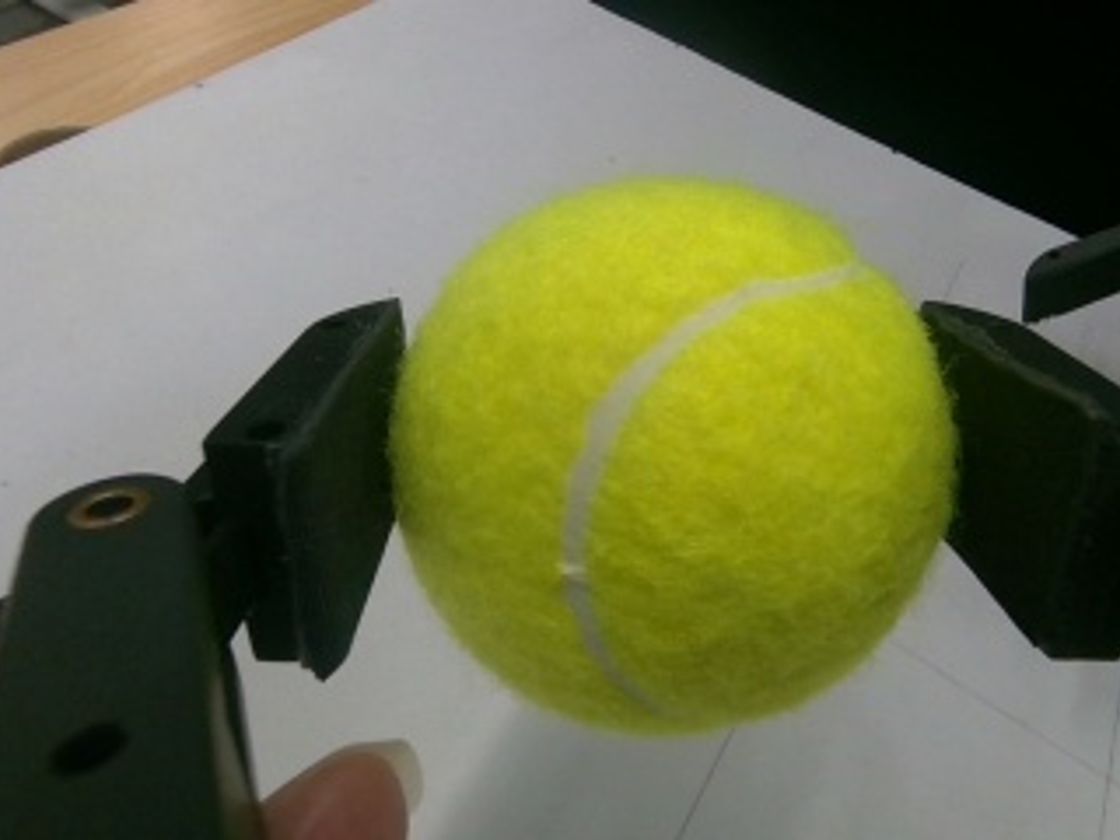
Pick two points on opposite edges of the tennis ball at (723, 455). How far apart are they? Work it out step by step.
Real size ≈ 6.8 cm
Opposite edges: (393, 455), (953, 455)
Size in pixels = 953 − 393 = 560 px
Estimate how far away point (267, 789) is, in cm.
16.5
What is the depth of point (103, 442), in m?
0.207
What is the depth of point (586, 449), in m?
0.078
